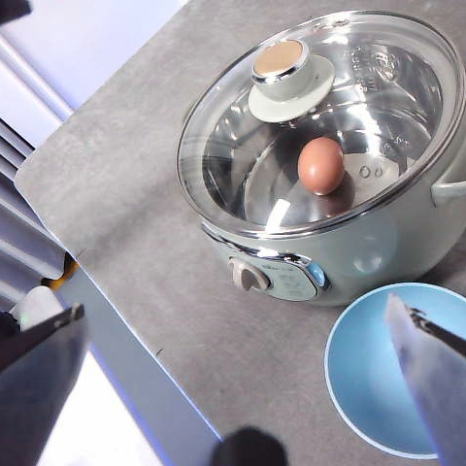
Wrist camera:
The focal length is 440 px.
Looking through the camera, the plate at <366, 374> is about 34.5 centimetres away.
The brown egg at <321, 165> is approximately 4.0 centimetres in width.
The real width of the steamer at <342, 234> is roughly 22.6 centimetres.
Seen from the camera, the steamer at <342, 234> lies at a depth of 29.6 centimetres.
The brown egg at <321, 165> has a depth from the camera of 38.1 centimetres.
